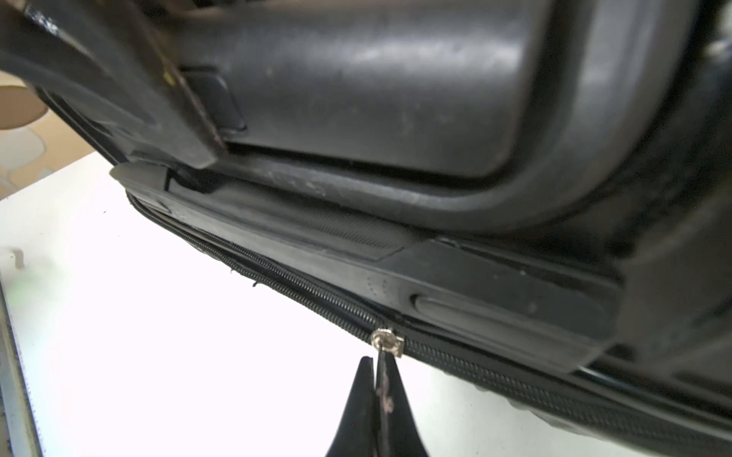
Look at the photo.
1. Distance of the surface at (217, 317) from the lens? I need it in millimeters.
234
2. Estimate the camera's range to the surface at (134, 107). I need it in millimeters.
64
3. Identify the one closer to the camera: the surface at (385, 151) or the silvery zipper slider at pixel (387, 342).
surface at (385, 151)
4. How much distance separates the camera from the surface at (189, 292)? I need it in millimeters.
254
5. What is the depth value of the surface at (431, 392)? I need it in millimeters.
179
